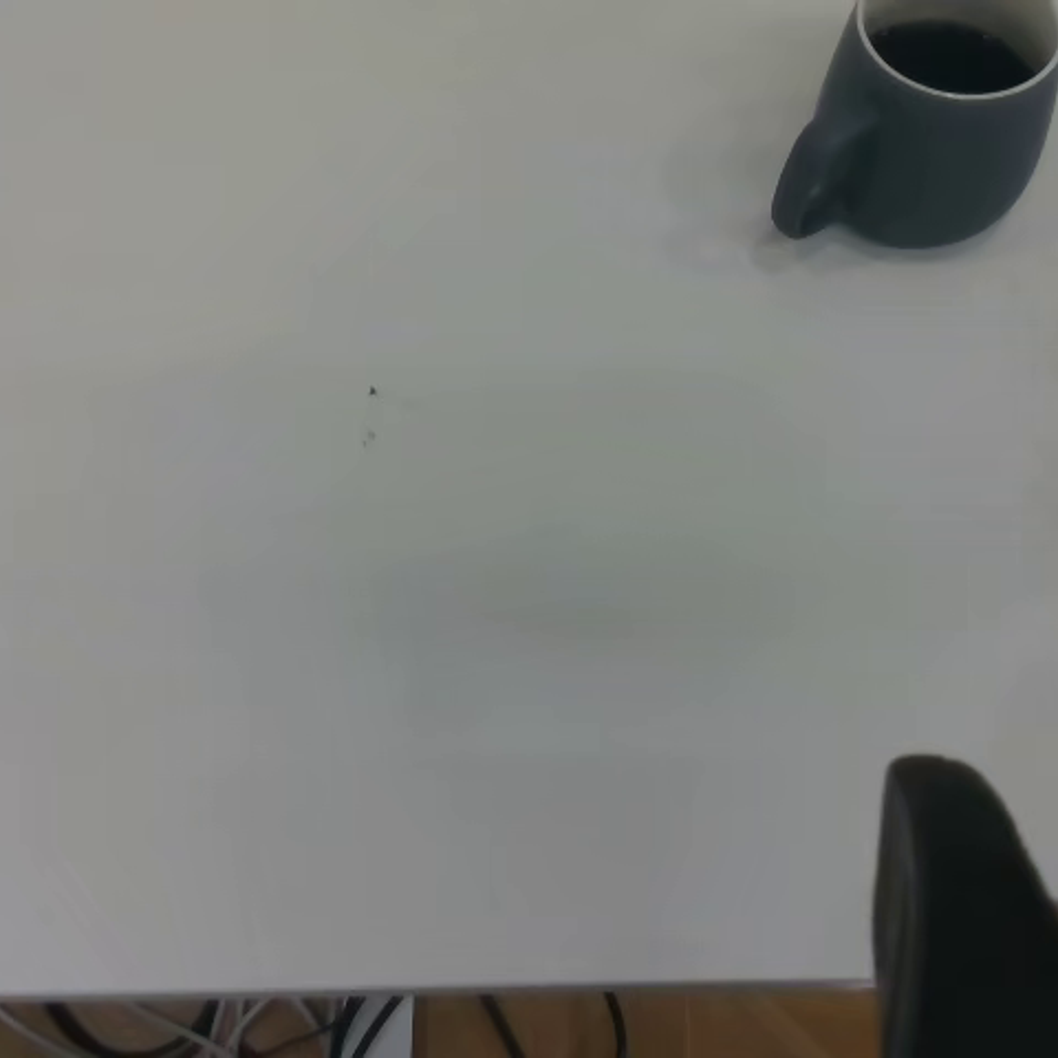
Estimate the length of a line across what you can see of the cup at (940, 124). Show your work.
Real span ≈ 9.3 cm
Endpoints: (807, 124), (1050, 124)
Apparent span = 1050 − 807 = 243 px
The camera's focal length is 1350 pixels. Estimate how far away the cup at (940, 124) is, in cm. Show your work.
Distance from the camera = focal length × real span ÷ apparent span = 1350 × 9.3 ÷ 243 = 51.7 cm
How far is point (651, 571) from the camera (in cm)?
52.0
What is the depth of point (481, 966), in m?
0.457
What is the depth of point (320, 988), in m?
0.456
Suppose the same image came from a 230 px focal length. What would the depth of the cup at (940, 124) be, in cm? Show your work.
Distance from the camera = focal length × real span ÷ apparent span = 230 × 9.3 ÷ 243 = 8.8 cm
